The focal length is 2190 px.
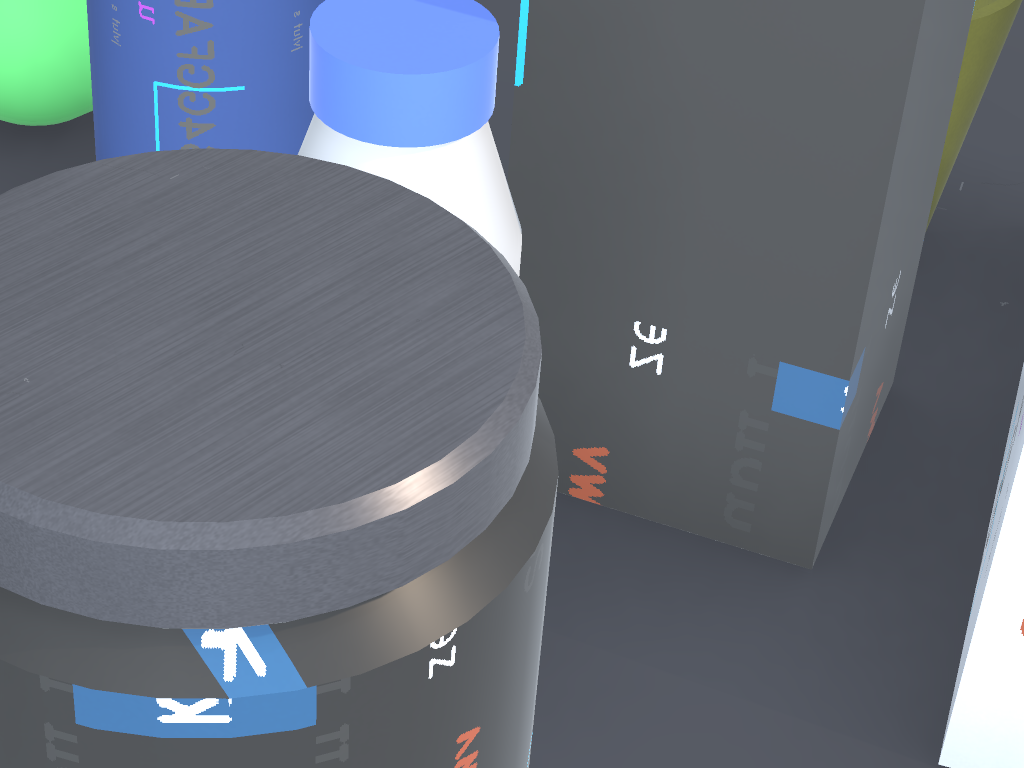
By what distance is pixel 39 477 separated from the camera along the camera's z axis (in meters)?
0.226

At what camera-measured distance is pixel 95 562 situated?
22.3cm

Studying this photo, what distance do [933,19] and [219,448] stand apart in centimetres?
19.2

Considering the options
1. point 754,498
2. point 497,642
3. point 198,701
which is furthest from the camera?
point 754,498

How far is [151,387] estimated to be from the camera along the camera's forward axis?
239 mm

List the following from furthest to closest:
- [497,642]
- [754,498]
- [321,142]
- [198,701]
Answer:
1. [754,498]
2. [321,142]
3. [497,642]
4. [198,701]

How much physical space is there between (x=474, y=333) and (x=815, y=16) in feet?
0.467

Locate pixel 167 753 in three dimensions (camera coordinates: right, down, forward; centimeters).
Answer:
(-3.7, 4.0, 23.4)

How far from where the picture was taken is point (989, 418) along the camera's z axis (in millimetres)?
481

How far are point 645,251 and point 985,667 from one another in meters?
0.098

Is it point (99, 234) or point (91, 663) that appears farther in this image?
point (99, 234)

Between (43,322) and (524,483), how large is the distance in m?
0.058

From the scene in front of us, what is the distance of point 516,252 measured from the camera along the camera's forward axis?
36.4cm

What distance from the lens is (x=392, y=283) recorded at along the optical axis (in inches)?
10.12

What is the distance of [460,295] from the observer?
0.840 feet

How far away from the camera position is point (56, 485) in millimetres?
225

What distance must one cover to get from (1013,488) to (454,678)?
0.143 meters

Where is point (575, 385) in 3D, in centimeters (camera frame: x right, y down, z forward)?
(1.3, 0.0, 43.3)

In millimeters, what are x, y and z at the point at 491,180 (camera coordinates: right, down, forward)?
(-3, -33, 355)

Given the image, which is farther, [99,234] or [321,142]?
[321,142]

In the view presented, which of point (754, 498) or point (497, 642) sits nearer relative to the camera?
point (497, 642)

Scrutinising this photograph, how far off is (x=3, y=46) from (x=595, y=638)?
8.31 inches

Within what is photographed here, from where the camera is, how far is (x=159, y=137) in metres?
0.463
